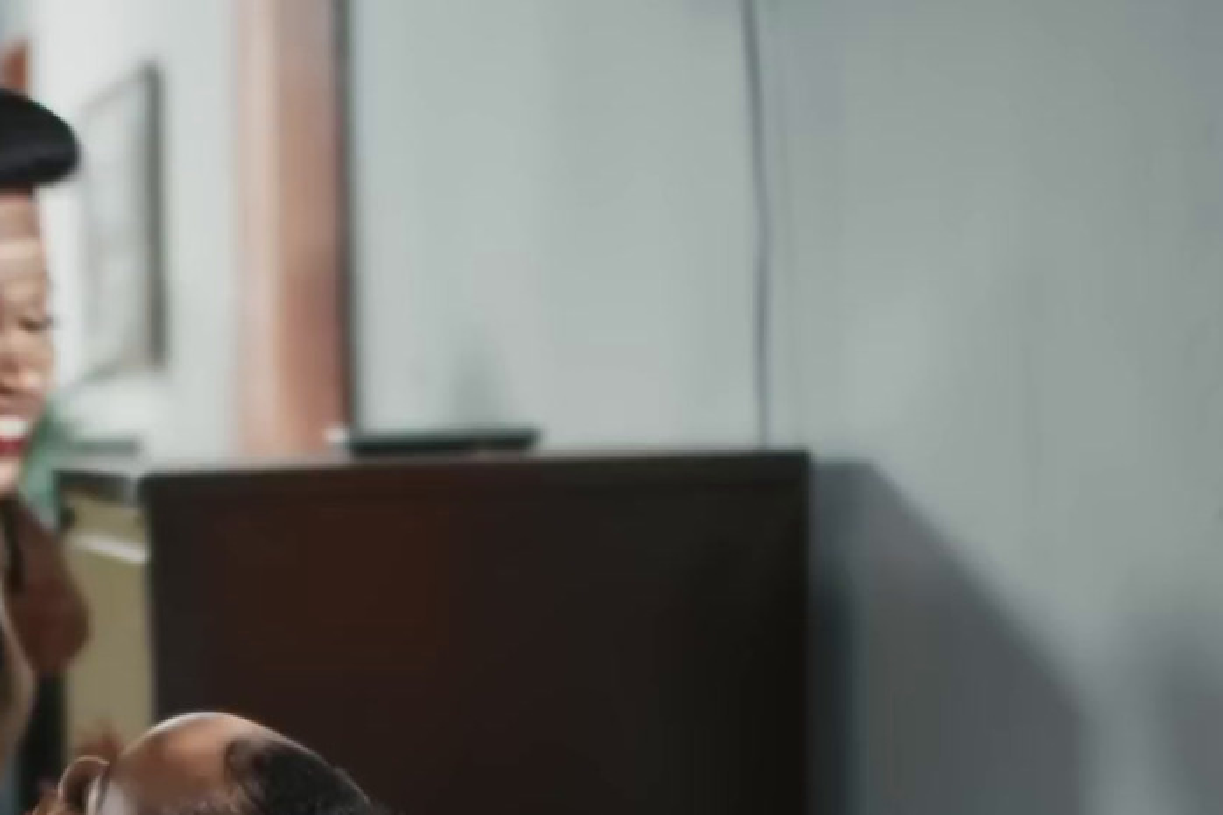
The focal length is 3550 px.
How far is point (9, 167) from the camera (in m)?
2.82
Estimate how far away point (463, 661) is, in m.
2.98
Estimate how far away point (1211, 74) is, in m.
2.51
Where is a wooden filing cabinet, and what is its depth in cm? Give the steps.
Location: (486, 644)
Edge pixels: (70, 559), (806, 710)
Apparent size = sqrt((806 - 70)**2 + (710 - 559)**2) = 751 px
Physical size ~ 62.8 cm
Depth = focal length * physical size / apparent size = 3550 * 62.8 / 751 = 296.9 cm
